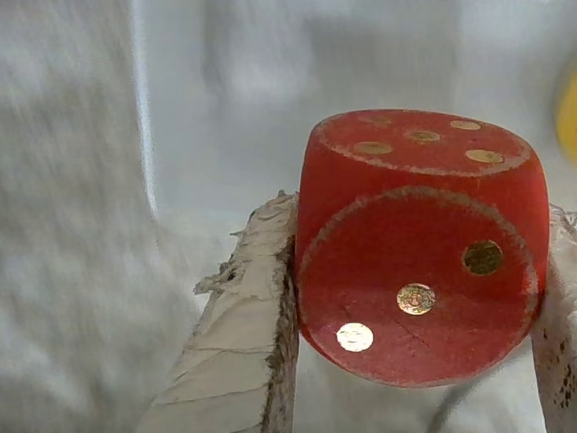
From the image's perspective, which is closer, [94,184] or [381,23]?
[381,23]

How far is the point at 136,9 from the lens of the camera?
0.207 metres

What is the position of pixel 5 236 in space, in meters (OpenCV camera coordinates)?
(-0.141, 0.011, 0.278)

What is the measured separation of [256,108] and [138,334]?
0.175 metres

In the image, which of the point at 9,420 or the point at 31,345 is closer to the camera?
the point at 31,345

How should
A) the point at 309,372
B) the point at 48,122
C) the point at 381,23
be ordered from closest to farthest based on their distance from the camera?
the point at 381,23 → the point at 48,122 → the point at 309,372

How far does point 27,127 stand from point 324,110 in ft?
0.421

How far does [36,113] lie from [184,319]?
14.5cm

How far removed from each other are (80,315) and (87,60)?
0.529 ft

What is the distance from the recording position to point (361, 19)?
0.208 meters

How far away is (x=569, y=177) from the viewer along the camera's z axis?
0.849 ft

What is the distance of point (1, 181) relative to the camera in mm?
256

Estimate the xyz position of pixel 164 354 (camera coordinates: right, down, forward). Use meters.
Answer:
(-0.081, 0.091, 0.345)

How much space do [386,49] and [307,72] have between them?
0.115ft

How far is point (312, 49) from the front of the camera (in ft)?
0.709

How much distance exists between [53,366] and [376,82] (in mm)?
275

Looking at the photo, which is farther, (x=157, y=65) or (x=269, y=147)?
(x=269, y=147)

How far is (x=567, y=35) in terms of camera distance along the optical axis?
0.691ft

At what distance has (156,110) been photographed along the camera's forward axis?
0.234m

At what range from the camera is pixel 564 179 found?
0.852ft

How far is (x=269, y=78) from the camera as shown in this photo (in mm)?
224

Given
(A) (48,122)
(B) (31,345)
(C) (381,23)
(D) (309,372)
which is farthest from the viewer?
(D) (309,372)

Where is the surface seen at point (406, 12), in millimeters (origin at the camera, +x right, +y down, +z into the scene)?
(48, -83, 205)
